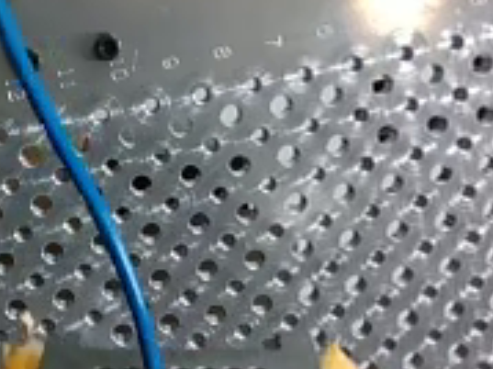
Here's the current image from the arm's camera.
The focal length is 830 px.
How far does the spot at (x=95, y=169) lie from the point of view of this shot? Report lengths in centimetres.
32.1

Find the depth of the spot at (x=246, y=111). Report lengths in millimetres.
329

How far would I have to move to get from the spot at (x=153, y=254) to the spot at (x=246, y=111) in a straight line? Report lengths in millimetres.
68

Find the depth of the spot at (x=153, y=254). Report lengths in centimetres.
33.3

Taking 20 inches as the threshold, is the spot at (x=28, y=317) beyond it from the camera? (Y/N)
N.

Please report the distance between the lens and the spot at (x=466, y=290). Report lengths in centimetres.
35.9

